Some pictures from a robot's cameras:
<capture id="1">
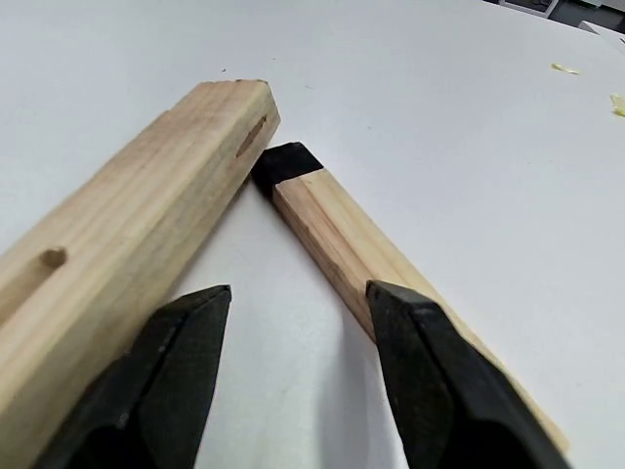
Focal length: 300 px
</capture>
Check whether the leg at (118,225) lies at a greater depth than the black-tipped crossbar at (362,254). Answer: No
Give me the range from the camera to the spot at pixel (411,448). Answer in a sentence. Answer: It's roughly 6.8cm from the lens.
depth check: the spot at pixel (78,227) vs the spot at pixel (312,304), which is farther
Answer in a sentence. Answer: The more distant is the spot at pixel (312,304).
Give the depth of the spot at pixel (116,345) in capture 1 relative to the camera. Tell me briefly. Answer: 7.2cm.
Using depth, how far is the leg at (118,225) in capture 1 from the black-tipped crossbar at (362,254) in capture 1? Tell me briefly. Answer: Straight line: 8.0cm.
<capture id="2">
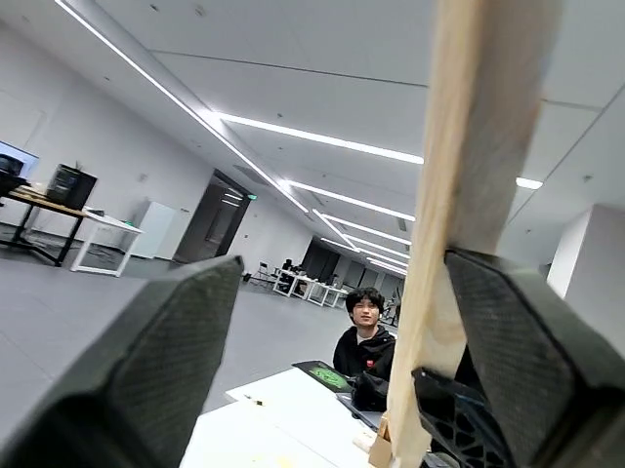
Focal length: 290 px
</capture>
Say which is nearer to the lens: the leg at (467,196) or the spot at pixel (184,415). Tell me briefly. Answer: the spot at pixel (184,415)
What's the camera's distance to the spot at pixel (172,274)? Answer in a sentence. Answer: I'd say 7.0cm.
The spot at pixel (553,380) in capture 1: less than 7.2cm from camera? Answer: No
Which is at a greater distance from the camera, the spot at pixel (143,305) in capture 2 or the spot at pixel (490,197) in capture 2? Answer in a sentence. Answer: That would be the spot at pixel (490,197) in capture 2.
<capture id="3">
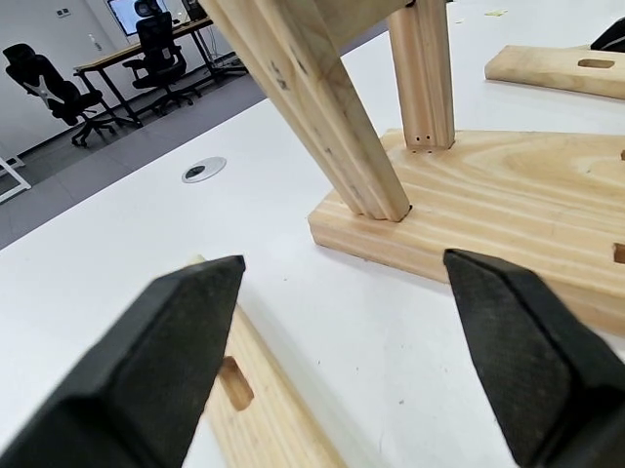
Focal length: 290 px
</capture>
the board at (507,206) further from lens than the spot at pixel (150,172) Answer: No
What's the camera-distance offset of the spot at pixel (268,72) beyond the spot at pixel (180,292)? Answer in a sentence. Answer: My estimate is 6.7cm.
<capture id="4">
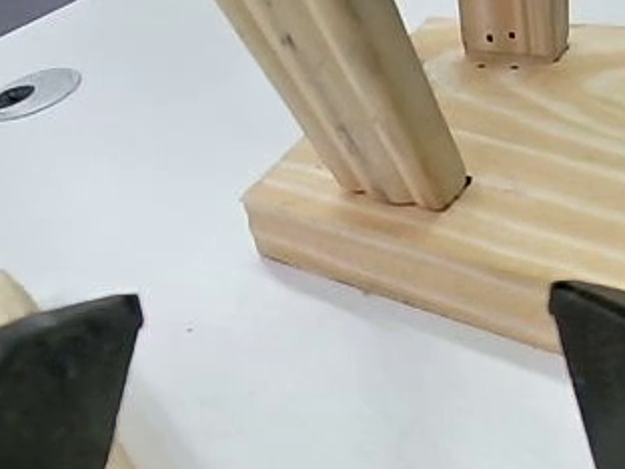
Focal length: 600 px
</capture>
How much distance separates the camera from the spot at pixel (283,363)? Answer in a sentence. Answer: The depth is 19.2cm.
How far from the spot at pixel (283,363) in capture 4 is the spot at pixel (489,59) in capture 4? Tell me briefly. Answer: Estimated: 14.3cm.
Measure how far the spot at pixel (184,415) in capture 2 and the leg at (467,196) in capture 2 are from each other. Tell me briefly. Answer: roughly 10.0cm
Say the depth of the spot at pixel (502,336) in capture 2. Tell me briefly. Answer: Maybe 6.7cm.
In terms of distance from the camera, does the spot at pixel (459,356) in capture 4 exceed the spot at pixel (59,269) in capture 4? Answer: No
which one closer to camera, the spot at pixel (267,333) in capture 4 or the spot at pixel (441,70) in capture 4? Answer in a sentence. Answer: The spot at pixel (267,333) in capture 4 is in front.
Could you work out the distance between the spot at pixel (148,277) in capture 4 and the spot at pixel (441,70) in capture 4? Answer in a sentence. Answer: The distance is about 14.0cm.
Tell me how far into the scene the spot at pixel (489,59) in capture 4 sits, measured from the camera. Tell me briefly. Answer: 24.2cm.
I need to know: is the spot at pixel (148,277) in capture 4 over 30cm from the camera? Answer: No
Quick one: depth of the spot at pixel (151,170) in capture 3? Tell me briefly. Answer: Estimated at 42.9cm.
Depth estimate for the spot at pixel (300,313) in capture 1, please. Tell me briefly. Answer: Around 10.8cm.
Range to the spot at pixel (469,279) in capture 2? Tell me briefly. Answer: Maybe 8.2cm.
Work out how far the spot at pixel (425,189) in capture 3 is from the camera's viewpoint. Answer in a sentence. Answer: That's 20.8cm.
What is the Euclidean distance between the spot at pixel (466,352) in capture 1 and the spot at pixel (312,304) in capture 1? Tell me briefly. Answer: Estimated: 6.0cm.
